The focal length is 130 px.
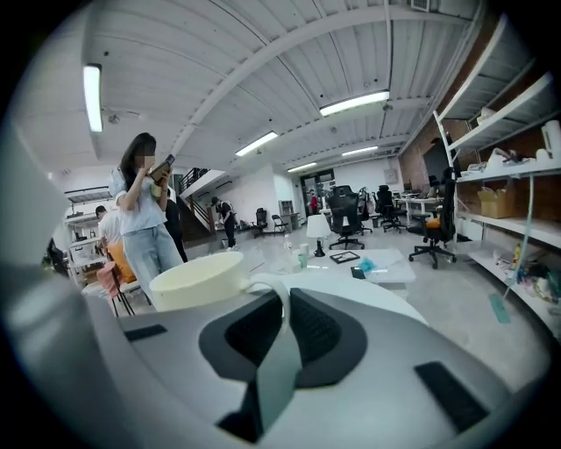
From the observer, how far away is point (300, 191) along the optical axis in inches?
224.07

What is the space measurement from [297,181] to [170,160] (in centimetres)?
534.0

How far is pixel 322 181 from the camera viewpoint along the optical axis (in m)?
5.28

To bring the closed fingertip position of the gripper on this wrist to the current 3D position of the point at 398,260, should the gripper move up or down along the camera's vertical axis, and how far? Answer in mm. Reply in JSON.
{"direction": "down", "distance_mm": 214}

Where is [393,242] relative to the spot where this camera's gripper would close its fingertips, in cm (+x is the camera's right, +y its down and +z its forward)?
(218.5, 31.9, 208.5)

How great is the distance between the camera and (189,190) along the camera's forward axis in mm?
5802

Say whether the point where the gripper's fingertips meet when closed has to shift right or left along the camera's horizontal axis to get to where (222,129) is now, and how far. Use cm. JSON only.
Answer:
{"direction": "left", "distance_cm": 137.5}

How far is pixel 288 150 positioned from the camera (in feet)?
13.91

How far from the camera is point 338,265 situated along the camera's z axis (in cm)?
91.7

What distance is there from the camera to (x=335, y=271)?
2.755 ft

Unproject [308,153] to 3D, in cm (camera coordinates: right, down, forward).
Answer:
(96.2, -271.8, 468.2)

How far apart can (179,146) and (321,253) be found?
3.64m

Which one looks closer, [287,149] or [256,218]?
[287,149]

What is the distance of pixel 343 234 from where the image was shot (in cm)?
221.5

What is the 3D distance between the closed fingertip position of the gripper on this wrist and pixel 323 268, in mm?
892

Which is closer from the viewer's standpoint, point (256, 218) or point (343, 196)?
point (343, 196)

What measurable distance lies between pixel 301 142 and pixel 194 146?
10.294 ft

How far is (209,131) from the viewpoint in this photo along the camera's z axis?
239.2 centimetres

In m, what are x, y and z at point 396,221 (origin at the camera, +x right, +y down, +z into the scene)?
(3.030, -0.065, 2.931)

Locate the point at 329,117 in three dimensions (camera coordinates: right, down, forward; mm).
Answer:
(1038, -2453, 2470)

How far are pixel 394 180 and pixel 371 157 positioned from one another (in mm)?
1339

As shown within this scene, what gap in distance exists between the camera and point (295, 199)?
573.3 centimetres

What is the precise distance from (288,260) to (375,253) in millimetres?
741

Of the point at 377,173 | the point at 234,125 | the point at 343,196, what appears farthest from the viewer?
the point at 377,173

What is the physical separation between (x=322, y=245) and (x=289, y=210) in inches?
176.15

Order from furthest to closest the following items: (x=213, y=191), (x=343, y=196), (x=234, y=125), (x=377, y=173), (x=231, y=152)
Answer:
(x=213, y=191) > (x=377, y=173) > (x=231, y=152) > (x=234, y=125) > (x=343, y=196)
